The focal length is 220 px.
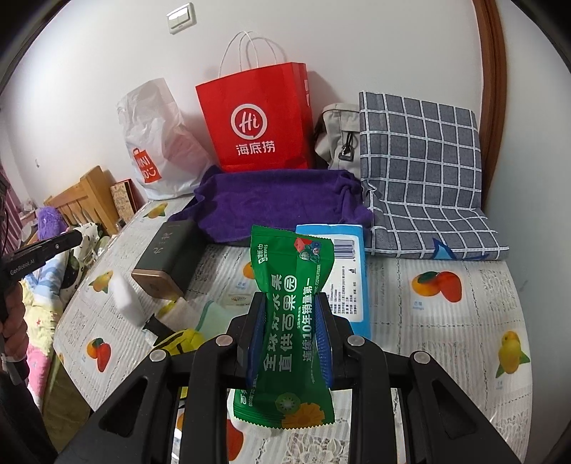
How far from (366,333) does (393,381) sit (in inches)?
5.17

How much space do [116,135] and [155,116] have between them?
1.596ft

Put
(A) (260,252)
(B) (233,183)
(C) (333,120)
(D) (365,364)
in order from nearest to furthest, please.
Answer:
(D) (365,364)
(A) (260,252)
(C) (333,120)
(B) (233,183)

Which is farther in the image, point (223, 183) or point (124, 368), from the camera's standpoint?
point (223, 183)

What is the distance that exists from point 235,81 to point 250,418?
50.9 cm

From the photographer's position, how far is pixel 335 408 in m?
0.175

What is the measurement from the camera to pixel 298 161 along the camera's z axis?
0.466 meters

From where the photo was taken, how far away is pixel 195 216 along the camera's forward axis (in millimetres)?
427

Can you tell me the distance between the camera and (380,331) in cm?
22.9

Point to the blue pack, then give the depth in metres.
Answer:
(348, 271), 0.231 metres

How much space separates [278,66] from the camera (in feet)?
1.072

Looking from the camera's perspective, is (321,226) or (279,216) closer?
(321,226)

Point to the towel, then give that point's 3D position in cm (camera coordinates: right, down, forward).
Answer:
(271, 203), at (-3.8, -8.0, 44.3)

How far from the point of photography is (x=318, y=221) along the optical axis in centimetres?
38.1

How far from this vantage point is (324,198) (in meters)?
0.428

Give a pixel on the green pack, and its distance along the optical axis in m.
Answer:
[291,314], 0.105 m

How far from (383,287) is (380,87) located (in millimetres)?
458

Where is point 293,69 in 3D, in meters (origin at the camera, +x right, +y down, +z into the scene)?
(0.006, -0.334, 0.330)

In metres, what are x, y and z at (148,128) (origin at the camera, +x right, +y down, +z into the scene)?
(-0.325, -0.262, 0.380)

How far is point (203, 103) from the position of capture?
402mm

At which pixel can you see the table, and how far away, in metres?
(445, 338), 0.200 metres
